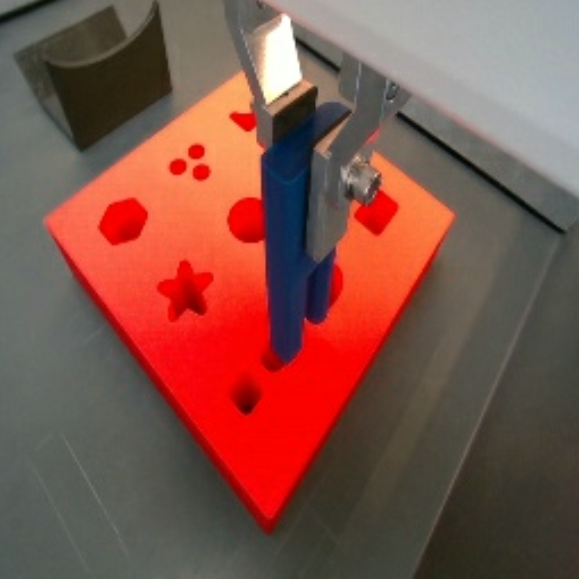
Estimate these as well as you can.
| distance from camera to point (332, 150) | 11.0 centimeters |
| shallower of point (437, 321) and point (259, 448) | point (259, 448) |
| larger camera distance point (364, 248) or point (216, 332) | point (364, 248) |
